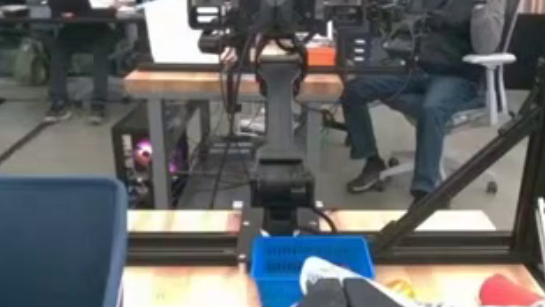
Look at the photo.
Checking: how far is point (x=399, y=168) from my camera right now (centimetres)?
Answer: 340 centimeters
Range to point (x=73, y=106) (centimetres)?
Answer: 455 centimeters
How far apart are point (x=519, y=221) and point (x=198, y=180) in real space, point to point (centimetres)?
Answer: 212 centimeters
